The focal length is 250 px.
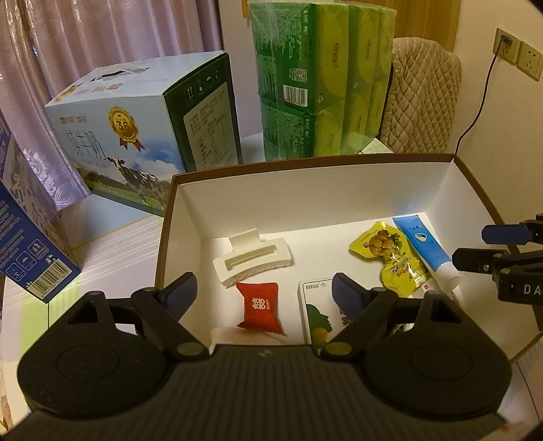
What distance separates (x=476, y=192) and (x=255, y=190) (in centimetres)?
26.6

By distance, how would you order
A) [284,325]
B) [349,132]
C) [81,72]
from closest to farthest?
[284,325] < [349,132] < [81,72]

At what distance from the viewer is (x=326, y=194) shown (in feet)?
0.943

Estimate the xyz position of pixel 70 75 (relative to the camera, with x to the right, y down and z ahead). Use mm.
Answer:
(-883, -633, 752)

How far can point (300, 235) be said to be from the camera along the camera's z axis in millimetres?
331

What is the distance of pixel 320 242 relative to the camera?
323 millimetres

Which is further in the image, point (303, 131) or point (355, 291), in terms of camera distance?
point (303, 131)

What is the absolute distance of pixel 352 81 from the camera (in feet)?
0.977

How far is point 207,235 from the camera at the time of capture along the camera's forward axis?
0.323 meters

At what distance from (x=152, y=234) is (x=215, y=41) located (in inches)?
40.91

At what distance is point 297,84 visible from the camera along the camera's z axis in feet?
0.849

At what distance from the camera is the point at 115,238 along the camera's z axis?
13.45 inches

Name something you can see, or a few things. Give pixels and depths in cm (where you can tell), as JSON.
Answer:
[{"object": "counter", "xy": [112, 237], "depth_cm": 34.2}, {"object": "box", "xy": [339, 163], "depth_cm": 25.4}, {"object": "blue carton", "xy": [24, 244]}]

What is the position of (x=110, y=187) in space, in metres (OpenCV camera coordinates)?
(-0.250, -0.045, 0.353)

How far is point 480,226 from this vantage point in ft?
0.722

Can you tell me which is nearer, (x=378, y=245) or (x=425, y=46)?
(x=378, y=245)

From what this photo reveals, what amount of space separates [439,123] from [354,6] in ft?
1.933

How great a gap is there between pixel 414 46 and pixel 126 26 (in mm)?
1111
